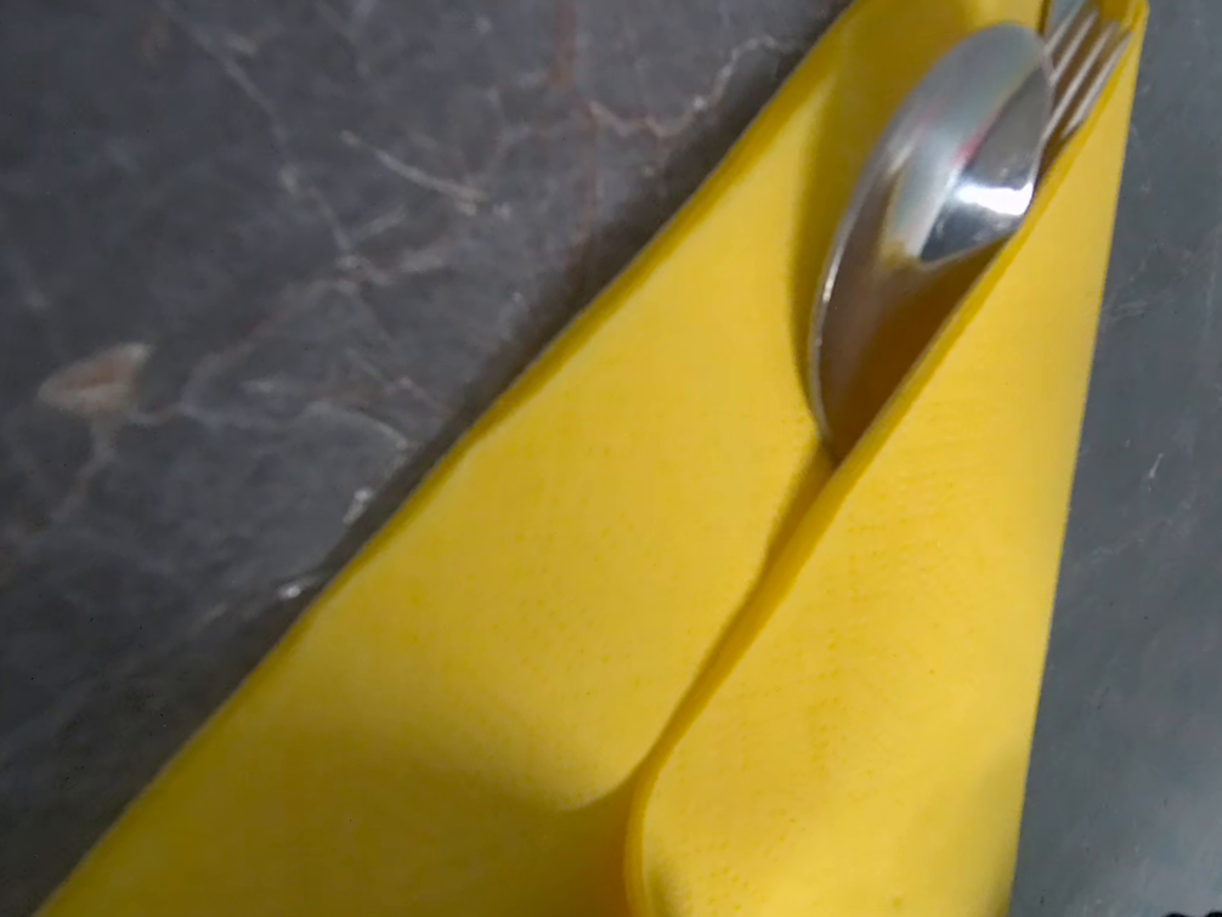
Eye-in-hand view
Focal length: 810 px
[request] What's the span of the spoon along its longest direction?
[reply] close to 49 millimetres
